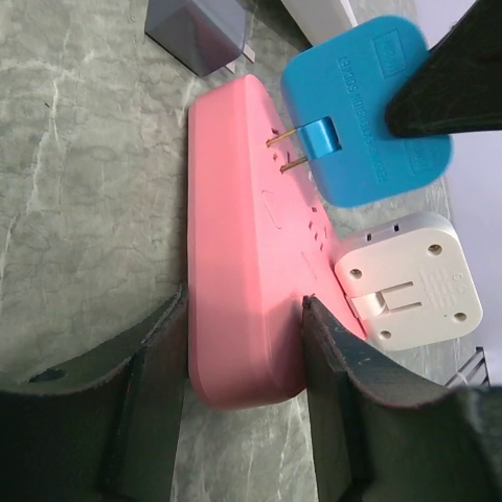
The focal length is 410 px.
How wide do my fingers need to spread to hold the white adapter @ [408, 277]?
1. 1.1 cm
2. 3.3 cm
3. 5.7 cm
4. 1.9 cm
3
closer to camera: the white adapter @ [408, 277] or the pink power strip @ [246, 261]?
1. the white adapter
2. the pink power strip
2
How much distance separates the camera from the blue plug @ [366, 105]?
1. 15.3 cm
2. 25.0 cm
1
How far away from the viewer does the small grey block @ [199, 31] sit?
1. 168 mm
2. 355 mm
1
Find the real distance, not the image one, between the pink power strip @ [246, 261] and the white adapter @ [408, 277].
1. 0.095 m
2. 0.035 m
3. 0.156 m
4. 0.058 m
1
